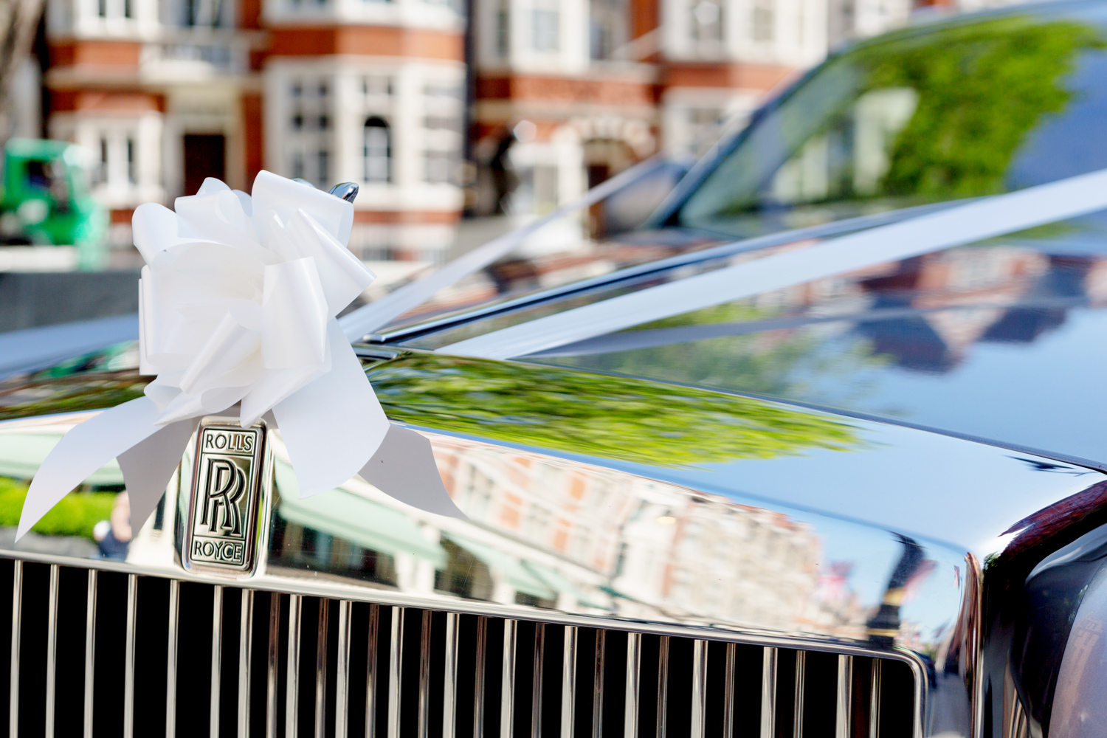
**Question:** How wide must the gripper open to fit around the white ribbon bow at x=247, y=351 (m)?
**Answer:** 0.177 meters.

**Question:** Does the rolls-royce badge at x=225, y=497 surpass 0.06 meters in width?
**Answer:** Nope.

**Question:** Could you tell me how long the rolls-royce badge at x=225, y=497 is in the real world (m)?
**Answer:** 0.060 meters.

